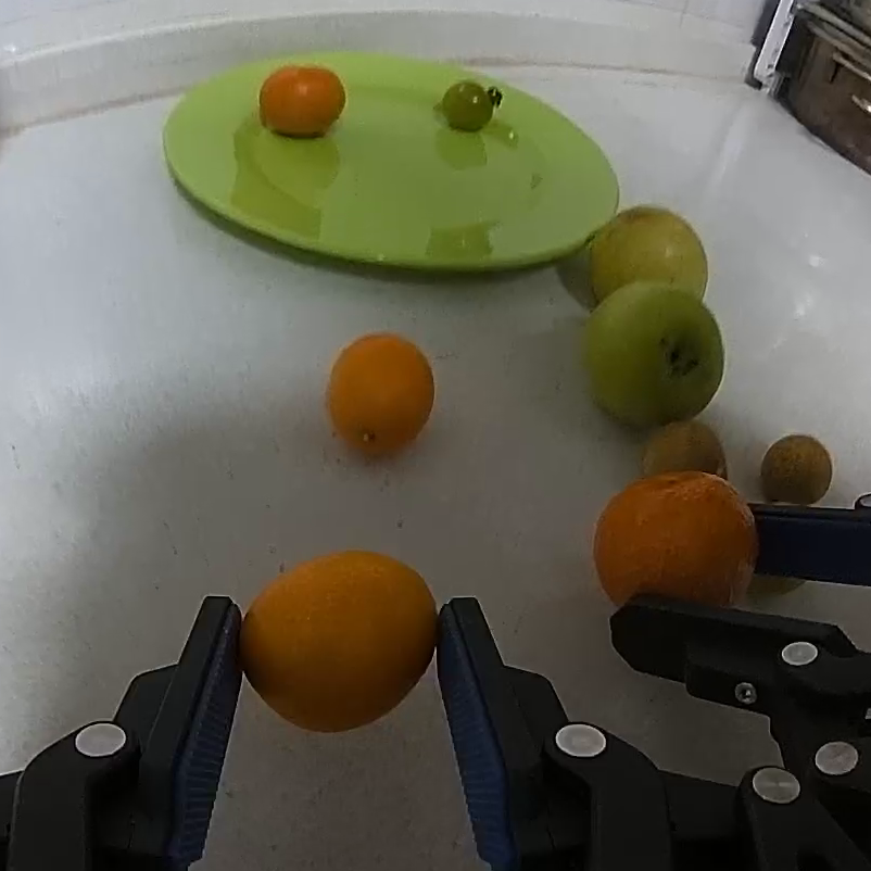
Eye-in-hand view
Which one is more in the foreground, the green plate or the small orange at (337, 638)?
the small orange
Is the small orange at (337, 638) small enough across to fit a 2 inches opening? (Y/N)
Y
